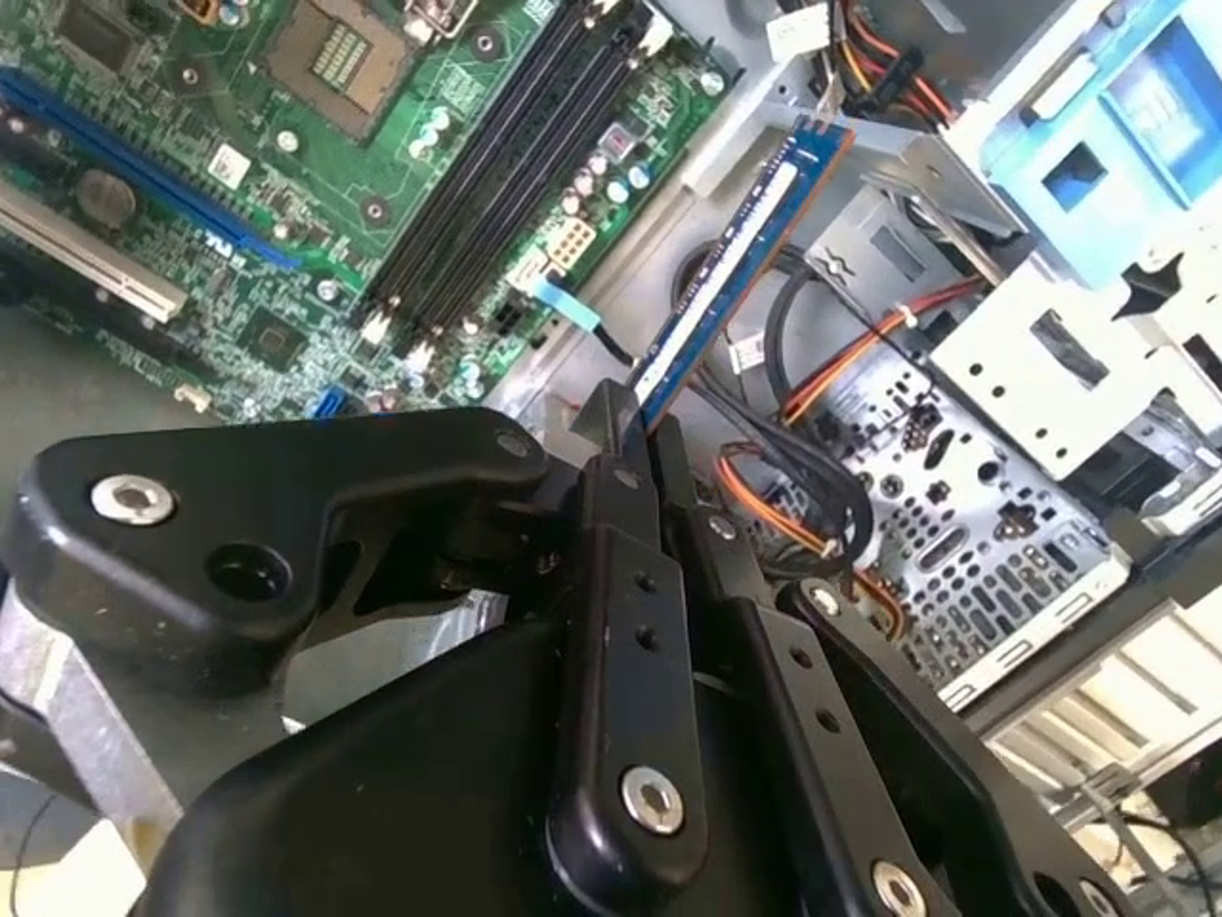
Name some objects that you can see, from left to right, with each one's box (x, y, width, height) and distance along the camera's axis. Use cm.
green computer motherboard: [0, 0, 726, 422], 29.3 cm
orange and black cable: [716, 443, 191, 197], 33.4 cm
orange and black cable: [783, 277, 197, 149], 30.4 cm
orange and black cable: [842, 0, 113, 122], 26.5 cm
light blue plastic bracket: [981, 0, 241, 288], 15.9 cm

